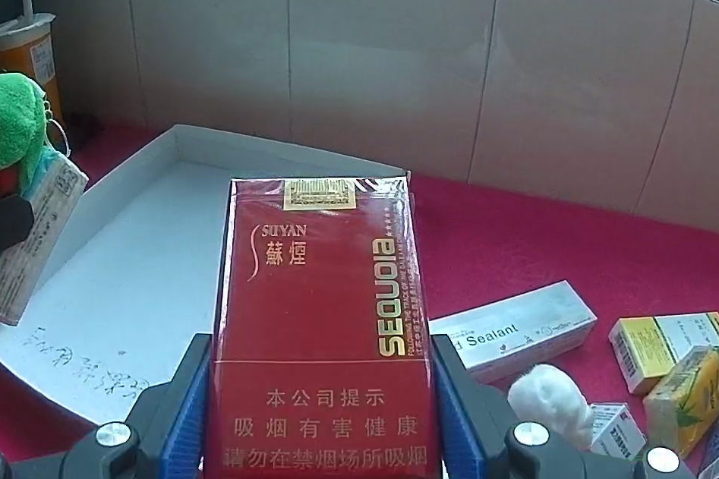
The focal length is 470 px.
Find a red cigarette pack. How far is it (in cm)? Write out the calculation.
Location: (323, 316)
Opposite edges: (215, 336), (427, 334)
Size in pixels = √((427 - 215)² + (336 - 334)²) = 212 px
True size ≈ 5.1 cm
Depth = focal length × true size / size in pixels = 470 × 5.1 / 212 = 11.3 cm
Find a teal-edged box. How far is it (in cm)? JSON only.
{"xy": [38, 240], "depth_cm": 16.6}
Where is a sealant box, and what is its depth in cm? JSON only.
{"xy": [516, 327], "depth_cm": 28.4}
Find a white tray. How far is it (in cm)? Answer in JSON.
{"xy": [129, 285], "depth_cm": 34.5}
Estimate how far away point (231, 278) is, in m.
0.117
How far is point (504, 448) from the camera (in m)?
0.075
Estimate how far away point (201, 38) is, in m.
0.475
